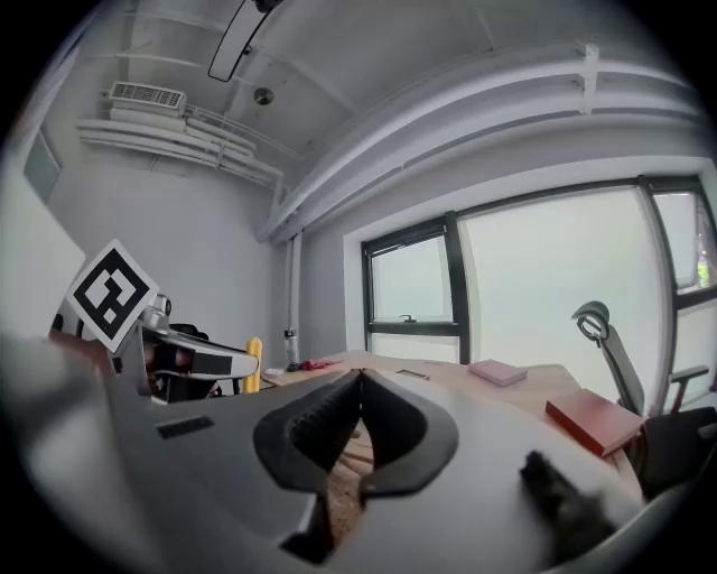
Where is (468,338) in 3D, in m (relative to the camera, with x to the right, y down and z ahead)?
(0.744, 0.363, 1.038)

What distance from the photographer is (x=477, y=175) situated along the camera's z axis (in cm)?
81.6

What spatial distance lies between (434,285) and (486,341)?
0.592 meters

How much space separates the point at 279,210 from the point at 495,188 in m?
1.770

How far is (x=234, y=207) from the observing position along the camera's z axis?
5.706ft

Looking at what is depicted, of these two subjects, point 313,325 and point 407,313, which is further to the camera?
point 313,325

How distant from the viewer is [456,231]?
1147 mm

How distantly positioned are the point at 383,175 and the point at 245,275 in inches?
72.44

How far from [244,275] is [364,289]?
4.752 ft

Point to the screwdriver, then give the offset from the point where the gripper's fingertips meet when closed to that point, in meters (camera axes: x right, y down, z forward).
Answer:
(254, 348), offset (-0.119, 0.021, 0.068)

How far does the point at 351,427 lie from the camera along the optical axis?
0.294 ft

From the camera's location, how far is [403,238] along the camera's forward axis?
1.485 meters

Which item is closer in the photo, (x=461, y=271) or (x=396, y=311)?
(x=461, y=271)

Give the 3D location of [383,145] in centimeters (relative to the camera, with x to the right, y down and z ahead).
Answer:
(14.1, -90.2, 90.0)

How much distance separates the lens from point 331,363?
1.008 meters

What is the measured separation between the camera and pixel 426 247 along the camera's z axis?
1.397m

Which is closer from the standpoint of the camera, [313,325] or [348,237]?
[348,237]

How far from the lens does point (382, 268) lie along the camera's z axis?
1.698 m
